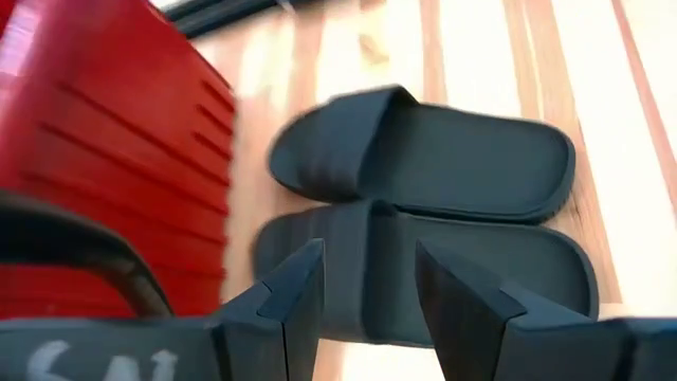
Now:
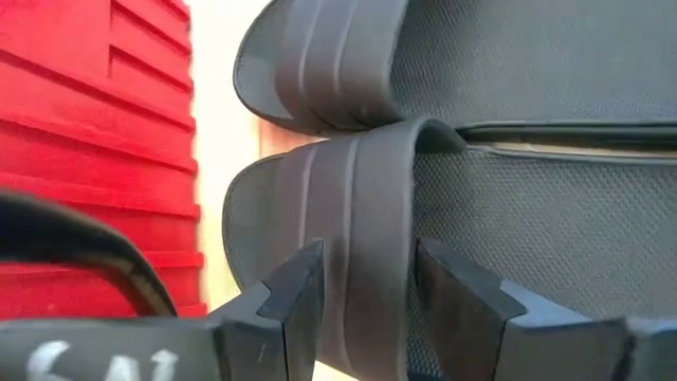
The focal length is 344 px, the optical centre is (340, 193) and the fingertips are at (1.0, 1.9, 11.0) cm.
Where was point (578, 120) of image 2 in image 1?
[456, 207]
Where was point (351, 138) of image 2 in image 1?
[335, 205]
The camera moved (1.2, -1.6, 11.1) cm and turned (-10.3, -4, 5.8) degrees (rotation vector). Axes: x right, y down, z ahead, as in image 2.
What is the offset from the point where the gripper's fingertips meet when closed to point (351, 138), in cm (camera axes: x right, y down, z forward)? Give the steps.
Match in image 1: (335, 205)
Lens distortion: small
With the camera's turn undone = (335, 205) rotated by (10.3, 4, -5.8) degrees = (357, 142)
Disparity in x = 357 - 351 = 6 px, too small to triangulate
Depth by eye ≈ 12.3 cm
Right of the camera = (x - centre x) · depth / focal length = (351 - 340) · 12.3 / 344 = 0.4 cm
Down from the camera = (y - centre y) · depth / focal length = (138 - 193) · 12.3 / 344 = -2.0 cm
Offset = (right, down, depth) - fingertips = (0.4, -2.0, 12.3) - (1.0, 1.9, 11.0) = (-0.6, -3.9, 1.3) cm
Is that point where the fingertips would close? no
